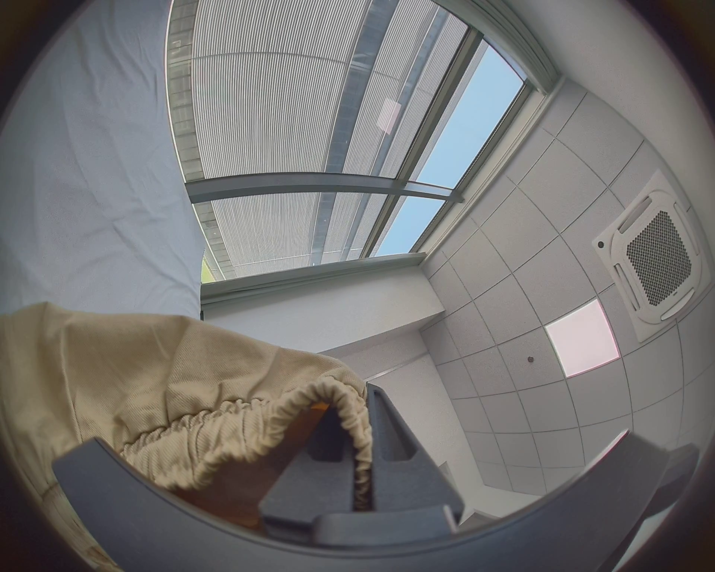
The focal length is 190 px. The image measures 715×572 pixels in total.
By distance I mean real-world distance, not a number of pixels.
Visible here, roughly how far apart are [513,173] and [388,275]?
6.074ft

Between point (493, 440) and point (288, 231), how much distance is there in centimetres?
355.9

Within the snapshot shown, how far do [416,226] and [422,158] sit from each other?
0.974m

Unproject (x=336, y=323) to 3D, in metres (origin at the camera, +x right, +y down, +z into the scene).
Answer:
(-0.214, 0.390, 1.985)

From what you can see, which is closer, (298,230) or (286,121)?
(286,121)

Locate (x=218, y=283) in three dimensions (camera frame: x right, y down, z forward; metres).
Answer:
(-1.273, -0.026, 1.538)

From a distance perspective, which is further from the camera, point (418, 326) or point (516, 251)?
point (418, 326)

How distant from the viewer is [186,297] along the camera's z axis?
77.2 cm

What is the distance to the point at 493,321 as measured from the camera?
6.142ft

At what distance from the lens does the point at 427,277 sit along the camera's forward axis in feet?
9.136

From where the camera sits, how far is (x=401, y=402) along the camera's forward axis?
2.385 m

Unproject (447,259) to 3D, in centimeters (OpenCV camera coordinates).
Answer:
(119.6, -34.9, 240.8)

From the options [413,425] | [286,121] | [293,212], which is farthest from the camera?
[413,425]

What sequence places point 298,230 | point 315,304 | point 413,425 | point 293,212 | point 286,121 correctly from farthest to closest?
point 413,425, point 315,304, point 298,230, point 293,212, point 286,121

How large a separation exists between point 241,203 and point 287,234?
499 millimetres

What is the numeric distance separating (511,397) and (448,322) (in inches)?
50.13

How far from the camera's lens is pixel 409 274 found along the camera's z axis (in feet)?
8.754

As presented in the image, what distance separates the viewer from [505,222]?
1592mm

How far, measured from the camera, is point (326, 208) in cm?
154.9

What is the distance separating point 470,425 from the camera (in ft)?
7.213

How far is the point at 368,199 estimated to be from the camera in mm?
1673

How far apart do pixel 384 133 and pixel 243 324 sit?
6.649 ft

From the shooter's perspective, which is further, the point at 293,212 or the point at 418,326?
the point at 418,326
